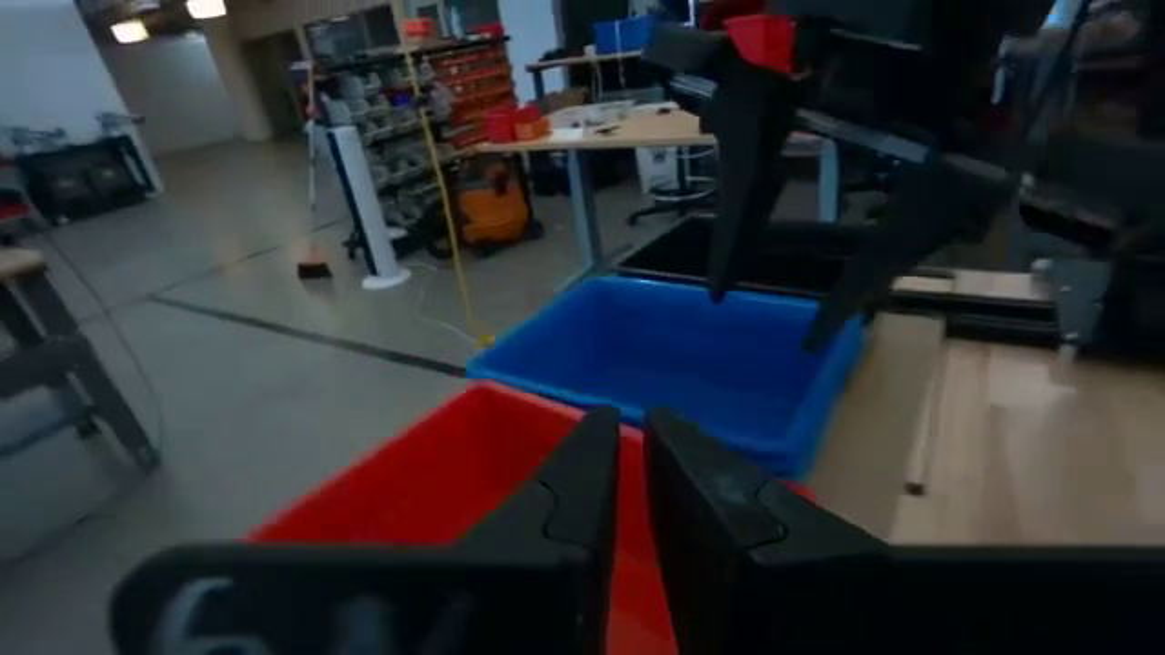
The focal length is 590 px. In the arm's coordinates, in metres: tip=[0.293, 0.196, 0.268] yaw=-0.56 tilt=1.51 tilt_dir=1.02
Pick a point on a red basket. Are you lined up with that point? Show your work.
Red basket: at (428, 483)
Where the gripper would land if lowered straight down: below the picture
Error right in the picture ≈ -0.089 m
Error up in the picture ≈ 0.106 m
Picture right, in the arm's axes = (cos(yaw), sin(yaw)) = (cos(-0.56), sin(-0.56)) = (0.847, -0.531)
Picture up, in the arm's axes = (-sin(yaw), cos(yaw)) = (0.531, 0.847)
Move = error right × picture right + error up × picture up = -0.089 × (0.847, -0.531) + 0.106 × (0.531, 0.847) = (-0.019, 0.137) m
Target = tip + move = (0.293, 0.196) + (-0.019, 0.137) = (0.274, 0.333) m
Length of the move = √((-0.019)² + 0.137²) = 0.138 m
Lined up (within 0.02 m)? 0.138 ≥ 0.02, so no
